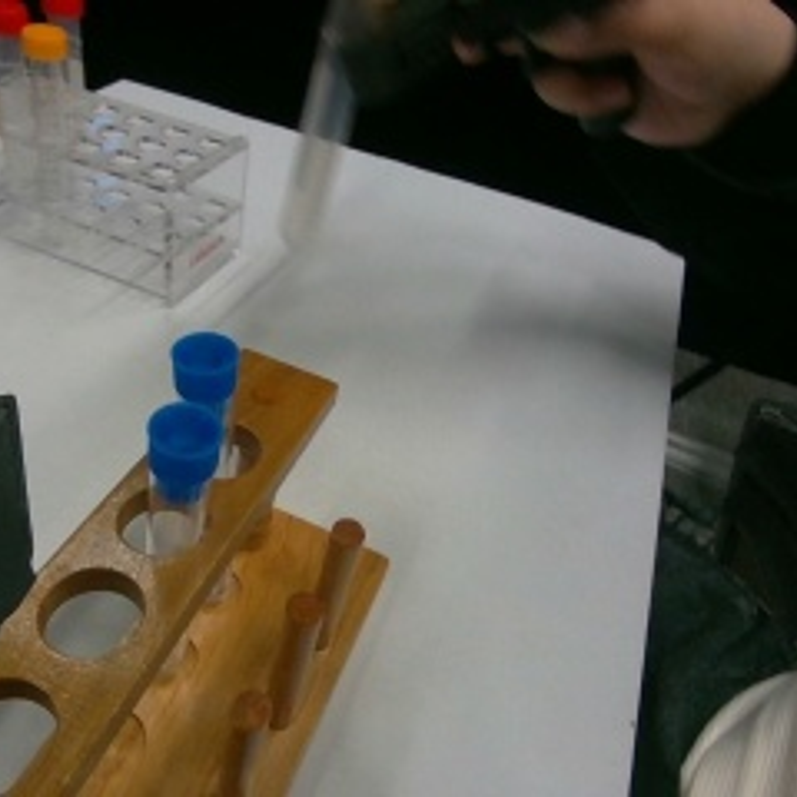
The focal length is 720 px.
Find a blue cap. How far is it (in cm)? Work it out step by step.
Position in the image: (204, 353)
Endpoints: (174, 368), (237, 368)
Size in pixels = 237 − 174 = 63 px
Real size ≈ 1.5 cm
Distance = focal length × real size / size in pixels = 720 × 1.5 / 63 = 17.1 cm
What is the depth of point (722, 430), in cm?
142.3
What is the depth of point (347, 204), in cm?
52.3
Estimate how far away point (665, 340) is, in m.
0.440
